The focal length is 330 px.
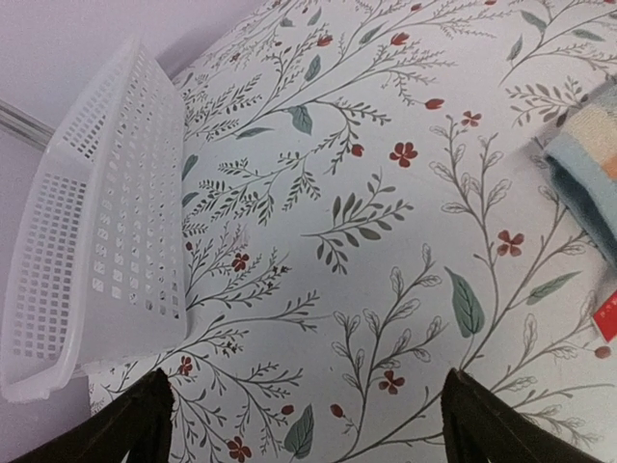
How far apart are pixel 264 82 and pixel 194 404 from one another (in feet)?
0.902

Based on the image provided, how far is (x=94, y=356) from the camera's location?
140 mm

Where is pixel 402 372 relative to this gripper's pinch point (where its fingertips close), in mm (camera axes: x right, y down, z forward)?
(46, 18, 48)

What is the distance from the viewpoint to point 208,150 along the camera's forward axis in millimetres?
291

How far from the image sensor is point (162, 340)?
195mm

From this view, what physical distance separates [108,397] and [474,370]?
0.328 m

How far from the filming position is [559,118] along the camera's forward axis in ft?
0.442

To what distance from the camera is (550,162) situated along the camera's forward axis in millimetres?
121

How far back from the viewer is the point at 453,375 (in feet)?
0.286

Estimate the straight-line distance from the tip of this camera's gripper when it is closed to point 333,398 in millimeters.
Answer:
73

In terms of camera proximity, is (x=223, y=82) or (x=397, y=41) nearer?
(x=397, y=41)

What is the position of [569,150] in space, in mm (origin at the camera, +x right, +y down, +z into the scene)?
(115, -33, 109)

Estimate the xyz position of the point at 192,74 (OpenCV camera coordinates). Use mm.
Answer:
(-150, -201, 386)

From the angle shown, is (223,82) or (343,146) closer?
(343,146)

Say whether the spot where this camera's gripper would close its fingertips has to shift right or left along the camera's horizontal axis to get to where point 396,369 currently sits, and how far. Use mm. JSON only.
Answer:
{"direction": "right", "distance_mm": 43}

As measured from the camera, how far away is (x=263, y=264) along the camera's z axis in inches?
8.26

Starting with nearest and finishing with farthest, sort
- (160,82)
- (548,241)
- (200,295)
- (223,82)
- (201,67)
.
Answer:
(548,241), (200,295), (160,82), (223,82), (201,67)

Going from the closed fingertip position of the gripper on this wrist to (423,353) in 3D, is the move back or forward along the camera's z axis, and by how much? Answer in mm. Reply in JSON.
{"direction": "forward", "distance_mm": 47}

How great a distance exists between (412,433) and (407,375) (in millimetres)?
29

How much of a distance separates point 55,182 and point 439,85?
0.463 meters

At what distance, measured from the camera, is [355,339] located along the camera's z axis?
0.161 meters

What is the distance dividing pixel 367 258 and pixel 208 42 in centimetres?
39.8

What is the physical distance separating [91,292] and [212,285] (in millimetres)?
99

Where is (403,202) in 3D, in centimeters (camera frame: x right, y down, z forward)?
(5.3, -1.4, 17.3)

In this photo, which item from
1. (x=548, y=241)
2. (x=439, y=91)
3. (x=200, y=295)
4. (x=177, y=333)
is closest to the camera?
(x=548, y=241)

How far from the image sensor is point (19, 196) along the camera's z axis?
371 mm
